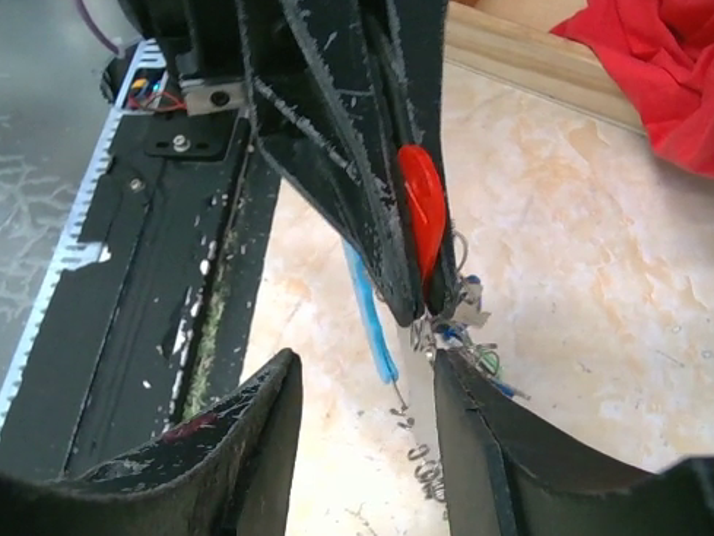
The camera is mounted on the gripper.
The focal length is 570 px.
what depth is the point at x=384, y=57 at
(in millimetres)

Looks like 130 mm.

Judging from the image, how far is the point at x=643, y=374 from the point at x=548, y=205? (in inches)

They're about 6 in apart.

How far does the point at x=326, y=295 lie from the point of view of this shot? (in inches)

About 16 in.

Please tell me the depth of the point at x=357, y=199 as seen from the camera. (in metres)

It's 0.15 m away.

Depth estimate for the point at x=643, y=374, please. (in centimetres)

36 cm from the camera.

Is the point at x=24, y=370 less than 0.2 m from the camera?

No

